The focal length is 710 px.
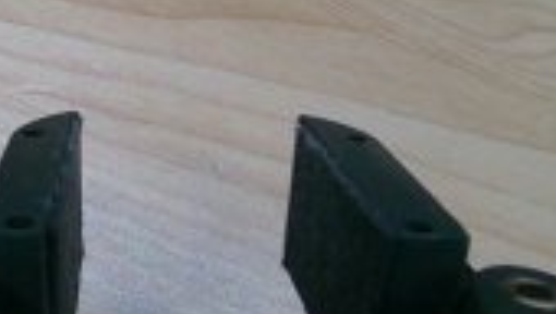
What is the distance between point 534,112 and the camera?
177mm

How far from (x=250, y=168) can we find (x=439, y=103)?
50 mm

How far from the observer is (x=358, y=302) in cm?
8.3

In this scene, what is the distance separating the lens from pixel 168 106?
15.2 centimetres

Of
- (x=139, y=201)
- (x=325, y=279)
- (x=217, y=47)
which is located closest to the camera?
(x=325, y=279)

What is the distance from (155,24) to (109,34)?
1.1 centimetres

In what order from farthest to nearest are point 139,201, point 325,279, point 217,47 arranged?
point 217,47 > point 139,201 > point 325,279

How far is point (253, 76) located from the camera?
0.163 meters

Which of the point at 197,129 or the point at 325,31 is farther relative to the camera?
the point at 325,31

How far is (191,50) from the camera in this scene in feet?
0.532

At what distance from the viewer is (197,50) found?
0.163m

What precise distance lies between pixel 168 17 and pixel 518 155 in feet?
0.274

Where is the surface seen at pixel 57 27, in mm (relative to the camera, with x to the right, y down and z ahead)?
(-50, -30, 156)

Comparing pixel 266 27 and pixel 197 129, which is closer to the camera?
pixel 197 129

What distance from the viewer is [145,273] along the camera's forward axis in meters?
0.130

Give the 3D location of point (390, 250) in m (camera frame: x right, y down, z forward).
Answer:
(0.011, 0.009, 0.075)

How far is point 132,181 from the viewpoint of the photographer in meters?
0.140

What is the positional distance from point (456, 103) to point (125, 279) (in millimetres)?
88

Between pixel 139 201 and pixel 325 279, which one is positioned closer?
pixel 325 279

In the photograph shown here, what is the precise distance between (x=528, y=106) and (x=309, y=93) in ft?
0.169

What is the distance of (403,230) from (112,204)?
7.4 cm

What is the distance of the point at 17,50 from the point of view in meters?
0.150

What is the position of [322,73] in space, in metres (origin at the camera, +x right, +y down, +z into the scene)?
(0.009, -0.019, 0.168)
